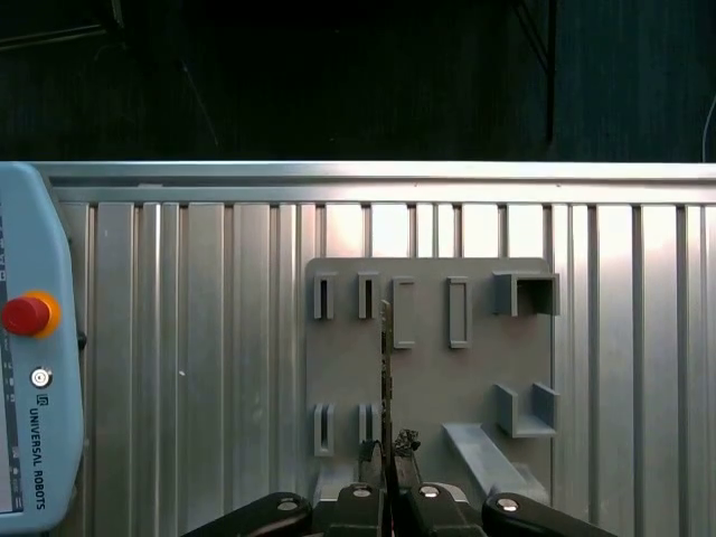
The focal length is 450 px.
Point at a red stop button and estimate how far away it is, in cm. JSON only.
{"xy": [26, 313], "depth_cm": 32.6}
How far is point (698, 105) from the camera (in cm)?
122.3
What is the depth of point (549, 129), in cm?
119.3
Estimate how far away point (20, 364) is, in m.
0.344
